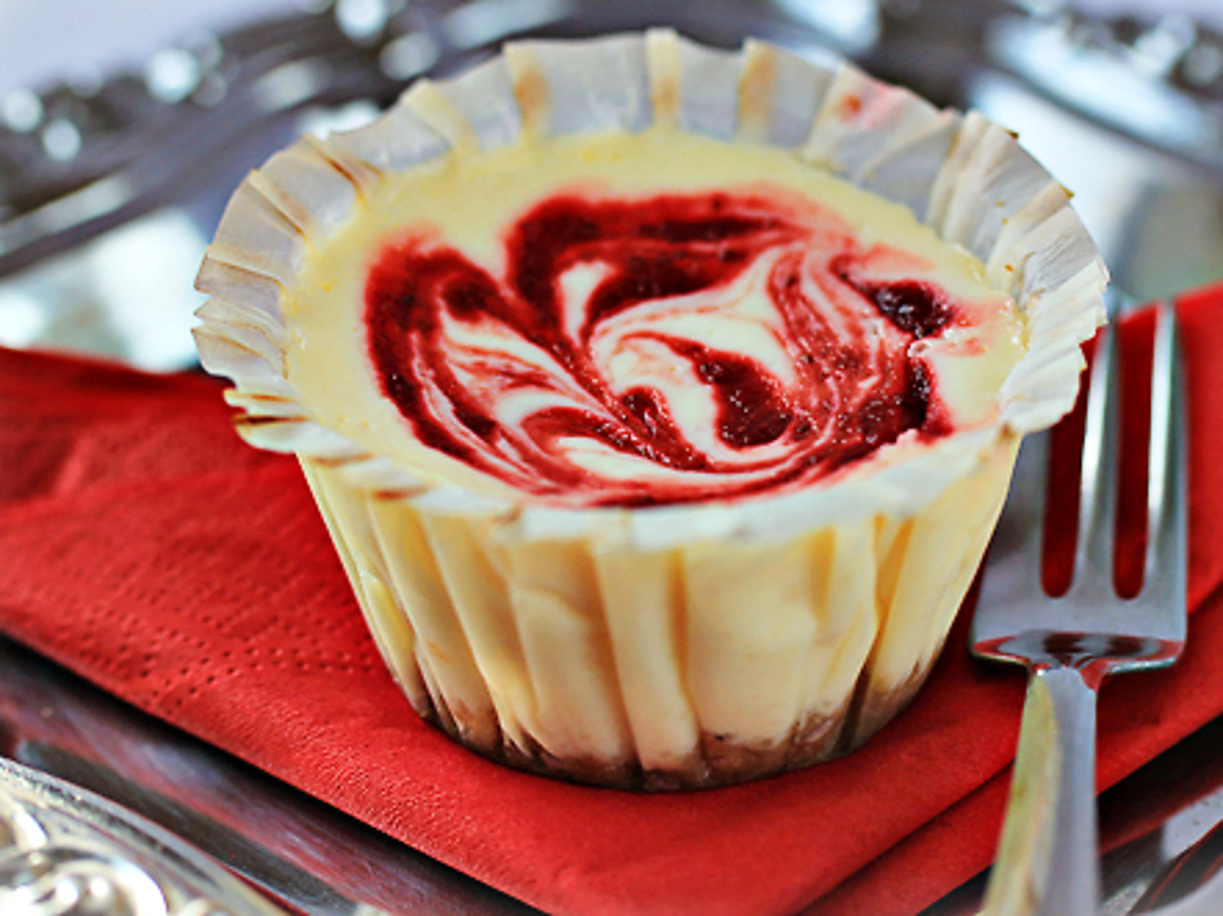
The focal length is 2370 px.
- Could you tell me the width of the paper cupcake liner at pixel <662, 579>?
- 6.1 cm
- How wide must the gripper open to fit around the fork tine at pixel <1169, 477>?
- 0.3 cm
- Jaw opening for the cheesecake cupcake?
- 6.9 cm
- For the log: distance between the paper cupcake liner at pixel <662, 579> and the cheesecake cupcake at pixel <654, 388>?
- 2.7 cm
